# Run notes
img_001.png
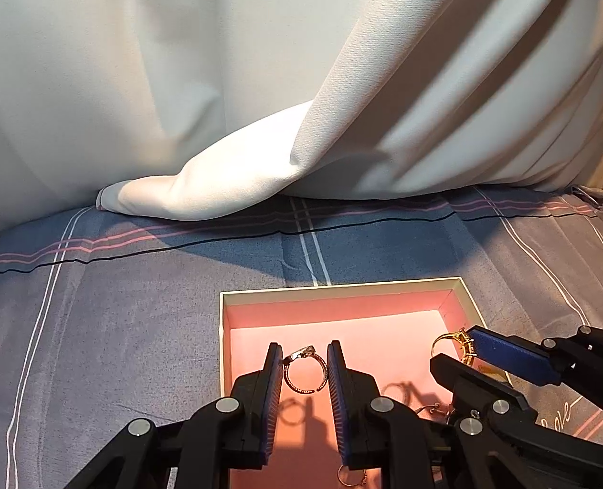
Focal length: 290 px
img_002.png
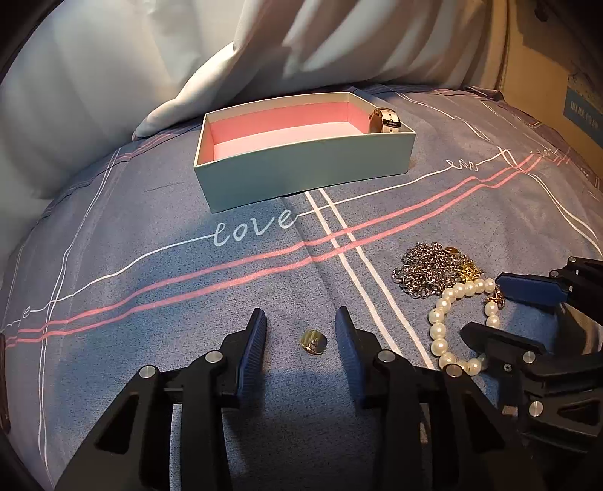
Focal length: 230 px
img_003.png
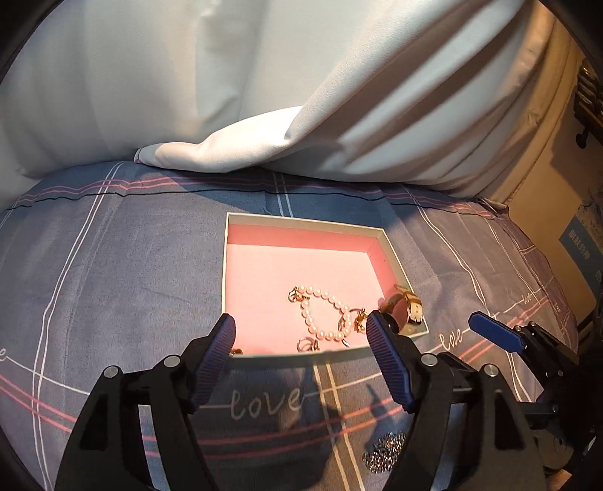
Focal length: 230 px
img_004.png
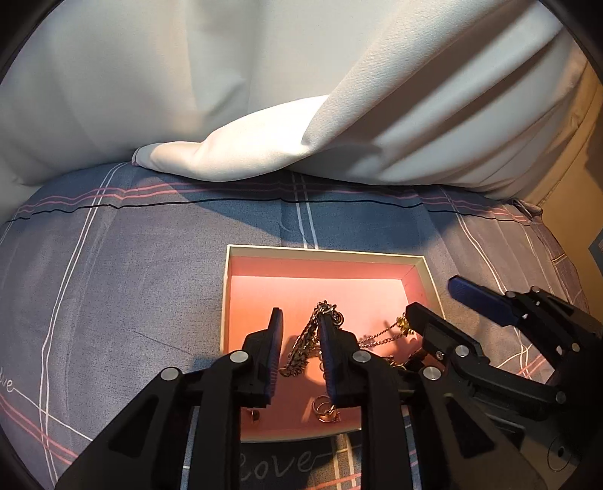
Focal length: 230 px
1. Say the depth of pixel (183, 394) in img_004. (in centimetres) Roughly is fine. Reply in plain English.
That's 6 centimeters.
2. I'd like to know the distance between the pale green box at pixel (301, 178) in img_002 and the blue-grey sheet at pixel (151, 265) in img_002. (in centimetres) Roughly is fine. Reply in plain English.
My estimate is 14 centimeters.
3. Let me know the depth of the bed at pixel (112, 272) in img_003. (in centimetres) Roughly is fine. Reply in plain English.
Approximately 20 centimeters.
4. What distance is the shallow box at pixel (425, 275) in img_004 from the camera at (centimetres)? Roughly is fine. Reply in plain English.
Estimated at 22 centimeters.
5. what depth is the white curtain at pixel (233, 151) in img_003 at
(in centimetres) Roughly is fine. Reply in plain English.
Approximately 24 centimeters.
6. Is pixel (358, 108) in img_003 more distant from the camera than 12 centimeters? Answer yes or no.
yes
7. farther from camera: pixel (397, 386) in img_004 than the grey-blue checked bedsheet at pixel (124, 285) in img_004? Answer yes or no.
no
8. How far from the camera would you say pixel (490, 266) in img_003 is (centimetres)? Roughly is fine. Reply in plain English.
I'd estimate 39 centimeters.
